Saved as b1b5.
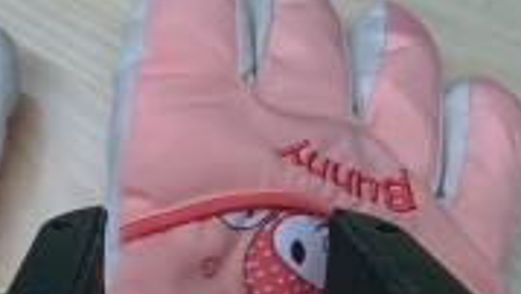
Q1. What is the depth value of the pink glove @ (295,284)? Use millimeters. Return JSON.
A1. {"answer_mm": 130}

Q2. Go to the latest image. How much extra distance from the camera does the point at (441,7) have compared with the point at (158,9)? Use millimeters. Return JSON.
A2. {"answer_mm": 66}

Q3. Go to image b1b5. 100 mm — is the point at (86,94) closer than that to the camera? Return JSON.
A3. {"answer": false}

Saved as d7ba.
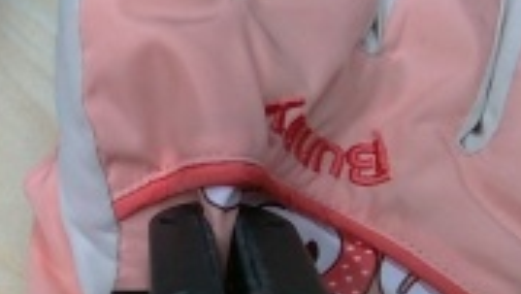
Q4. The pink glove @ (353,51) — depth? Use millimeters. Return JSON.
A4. {"answer_mm": 112}

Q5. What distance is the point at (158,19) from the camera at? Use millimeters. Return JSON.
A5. {"answer_mm": 95}

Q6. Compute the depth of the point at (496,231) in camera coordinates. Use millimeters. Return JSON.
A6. {"answer_mm": 101}

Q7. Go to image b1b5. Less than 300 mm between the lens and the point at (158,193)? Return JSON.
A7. {"answer": true}

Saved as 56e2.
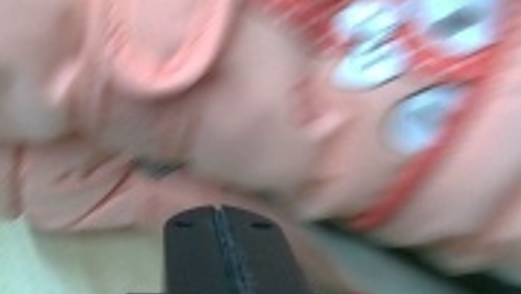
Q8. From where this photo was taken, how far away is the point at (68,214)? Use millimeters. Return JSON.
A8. {"answer_mm": 162}

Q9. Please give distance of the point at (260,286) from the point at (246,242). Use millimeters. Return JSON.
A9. {"answer_mm": 12}

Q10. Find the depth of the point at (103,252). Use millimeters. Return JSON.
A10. {"answer_mm": 171}

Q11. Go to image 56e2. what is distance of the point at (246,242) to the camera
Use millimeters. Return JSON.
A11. {"answer_mm": 90}

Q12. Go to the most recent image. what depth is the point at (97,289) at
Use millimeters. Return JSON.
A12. {"answer_mm": 165}

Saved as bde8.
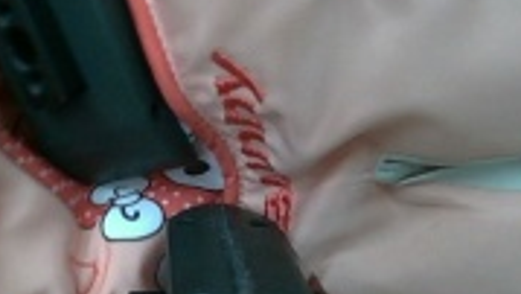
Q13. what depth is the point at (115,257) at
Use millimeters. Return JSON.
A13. {"answer_mm": 92}

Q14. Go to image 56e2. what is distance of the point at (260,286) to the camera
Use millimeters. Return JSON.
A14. {"answer_mm": 78}

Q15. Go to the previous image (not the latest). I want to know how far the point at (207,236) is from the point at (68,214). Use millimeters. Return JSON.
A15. {"answer_mm": 83}

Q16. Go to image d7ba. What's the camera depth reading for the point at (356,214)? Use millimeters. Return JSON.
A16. {"answer_mm": 100}

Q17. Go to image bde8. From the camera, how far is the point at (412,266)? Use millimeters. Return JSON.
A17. {"answer_mm": 105}

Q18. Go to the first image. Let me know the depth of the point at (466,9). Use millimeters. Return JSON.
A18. {"answer_mm": 226}

